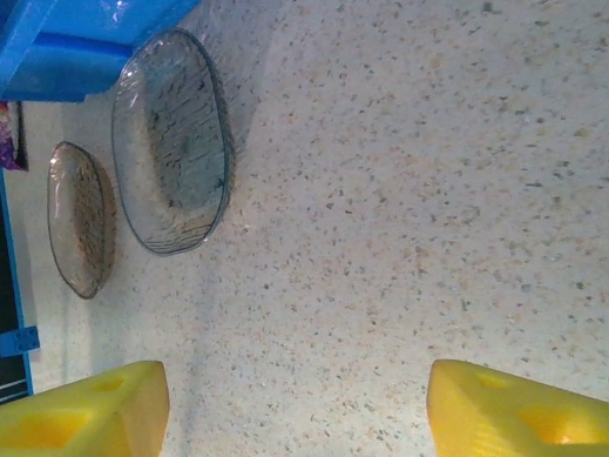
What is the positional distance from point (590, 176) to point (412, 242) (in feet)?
0.238

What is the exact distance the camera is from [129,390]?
0.250 ft

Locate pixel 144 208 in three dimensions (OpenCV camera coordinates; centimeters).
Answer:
(-12.8, -1.6, 36.4)

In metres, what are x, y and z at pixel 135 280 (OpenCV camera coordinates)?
(-0.146, 0.045, 0.394)

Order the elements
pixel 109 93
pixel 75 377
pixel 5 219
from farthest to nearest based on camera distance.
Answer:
pixel 5 219, pixel 75 377, pixel 109 93

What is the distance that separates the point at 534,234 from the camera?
0.168 meters

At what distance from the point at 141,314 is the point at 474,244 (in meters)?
0.301

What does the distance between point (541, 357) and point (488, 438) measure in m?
0.121

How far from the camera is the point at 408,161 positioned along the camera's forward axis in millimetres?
199

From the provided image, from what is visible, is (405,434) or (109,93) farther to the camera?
(109,93)

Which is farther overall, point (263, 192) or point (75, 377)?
point (75, 377)

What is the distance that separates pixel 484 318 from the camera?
185mm

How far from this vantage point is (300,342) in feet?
0.850

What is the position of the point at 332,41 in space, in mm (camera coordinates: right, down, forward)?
(14, -91, 220)

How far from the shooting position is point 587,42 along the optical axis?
150mm

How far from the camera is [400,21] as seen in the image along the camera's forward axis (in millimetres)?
194

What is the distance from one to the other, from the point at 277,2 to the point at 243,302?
0.177m

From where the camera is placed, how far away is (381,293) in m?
0.217

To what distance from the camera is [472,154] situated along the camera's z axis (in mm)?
180

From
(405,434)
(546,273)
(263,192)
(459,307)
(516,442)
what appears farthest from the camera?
(263,192)

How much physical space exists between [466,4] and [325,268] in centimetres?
13.5

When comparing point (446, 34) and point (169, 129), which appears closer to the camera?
point (446, 34)

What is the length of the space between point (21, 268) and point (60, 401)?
680mm
